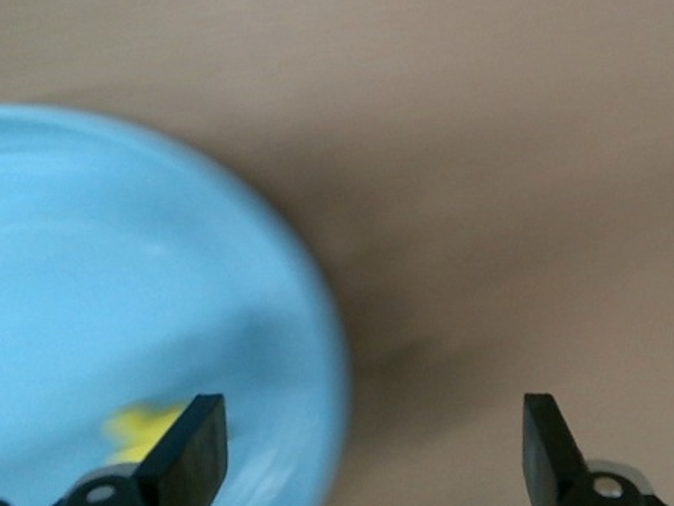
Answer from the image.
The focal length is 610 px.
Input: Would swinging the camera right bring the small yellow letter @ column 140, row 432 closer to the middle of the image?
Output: no
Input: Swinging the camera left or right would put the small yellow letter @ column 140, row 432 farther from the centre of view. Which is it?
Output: right
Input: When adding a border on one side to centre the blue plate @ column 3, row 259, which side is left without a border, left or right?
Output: right
